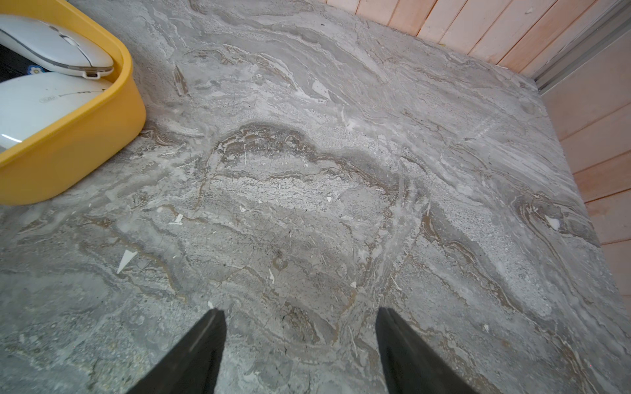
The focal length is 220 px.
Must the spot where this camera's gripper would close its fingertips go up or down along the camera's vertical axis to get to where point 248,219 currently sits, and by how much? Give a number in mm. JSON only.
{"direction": "up", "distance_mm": 26}

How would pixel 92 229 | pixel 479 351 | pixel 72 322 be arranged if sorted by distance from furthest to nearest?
pixel 479 351 → pixel 92 229 → pixel 72 322

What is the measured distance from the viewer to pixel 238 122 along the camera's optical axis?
0.270m

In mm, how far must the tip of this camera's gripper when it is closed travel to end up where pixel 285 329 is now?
113

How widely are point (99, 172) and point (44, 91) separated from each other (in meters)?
0.070

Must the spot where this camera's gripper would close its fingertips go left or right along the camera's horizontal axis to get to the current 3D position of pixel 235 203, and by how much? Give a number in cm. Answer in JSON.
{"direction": "left", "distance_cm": 7.0}

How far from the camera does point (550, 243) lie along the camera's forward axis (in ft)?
0.941

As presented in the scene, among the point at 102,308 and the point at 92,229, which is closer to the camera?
the point at 102,308

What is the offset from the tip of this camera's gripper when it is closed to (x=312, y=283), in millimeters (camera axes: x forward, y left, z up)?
(115, -8, -29)

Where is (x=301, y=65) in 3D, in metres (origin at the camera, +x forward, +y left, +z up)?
(0.336, 0.001, 0.183)

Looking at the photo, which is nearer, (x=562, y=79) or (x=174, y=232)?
(x=174, y=232)

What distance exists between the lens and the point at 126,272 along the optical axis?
0.186 m

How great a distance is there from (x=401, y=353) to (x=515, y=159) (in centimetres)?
41.3

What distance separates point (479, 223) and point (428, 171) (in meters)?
0.085

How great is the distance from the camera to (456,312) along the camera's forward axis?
0.226 metres

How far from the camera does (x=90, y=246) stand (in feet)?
0.619

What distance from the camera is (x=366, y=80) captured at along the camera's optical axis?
1.148 ft

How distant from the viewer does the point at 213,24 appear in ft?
1.100

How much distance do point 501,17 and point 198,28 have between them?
0.541 m

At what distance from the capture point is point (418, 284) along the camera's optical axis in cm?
23.0

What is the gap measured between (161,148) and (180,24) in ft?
0.681

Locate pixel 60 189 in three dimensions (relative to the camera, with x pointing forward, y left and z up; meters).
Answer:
(0.192, 0.211, 0.004)

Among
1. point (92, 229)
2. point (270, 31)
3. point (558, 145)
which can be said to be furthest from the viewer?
point (558, 145)

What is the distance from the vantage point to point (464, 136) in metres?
0.341

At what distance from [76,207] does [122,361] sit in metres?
0.132

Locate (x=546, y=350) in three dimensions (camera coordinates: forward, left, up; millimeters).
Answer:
(228, -252, -150)
